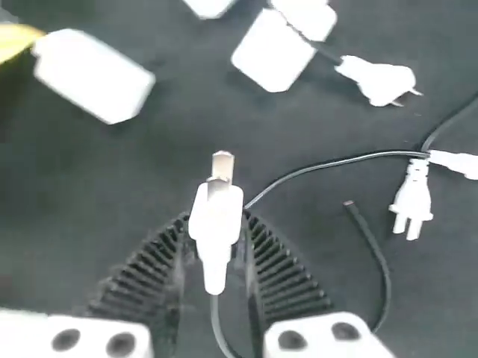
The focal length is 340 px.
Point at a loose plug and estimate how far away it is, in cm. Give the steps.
Location: (377, 80)
Edge pixels: (374, 105), (382, 63)
Apparent size = √((382 − 374)² + (105 − 63)²) = 43 px
Real size ≈ 2.5 cm
Distance = focal length × real size ÷ apparent size = 340 × 2.5 ÷ 43 = 19.8 cm
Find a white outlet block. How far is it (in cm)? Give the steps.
Location: (94, 74)
Edge pixels: (72, 102), (107, 44)
Apparent size = √((107 − 72)² + (102 − 44)²) = 68 px
Real size ≈ 3.9 cm
Distance = focal length × real size ÷ apparent size = 340 × 3.9 ÷ 68 = 19.5 cm
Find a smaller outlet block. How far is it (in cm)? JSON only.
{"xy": [272, 50], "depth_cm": 18.1}
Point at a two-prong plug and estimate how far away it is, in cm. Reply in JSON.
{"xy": [217, 213], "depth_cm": 11.1}
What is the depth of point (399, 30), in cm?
19.8
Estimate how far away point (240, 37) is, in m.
0.196
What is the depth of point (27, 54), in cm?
19.4
